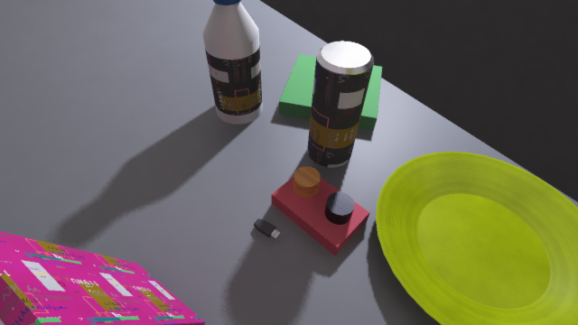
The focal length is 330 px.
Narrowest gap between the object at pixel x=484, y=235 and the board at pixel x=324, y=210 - 0.008 m
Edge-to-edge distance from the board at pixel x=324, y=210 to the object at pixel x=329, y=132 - 0.021 m
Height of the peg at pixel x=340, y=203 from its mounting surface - 0.017 m
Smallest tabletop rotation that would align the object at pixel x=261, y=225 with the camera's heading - 59°
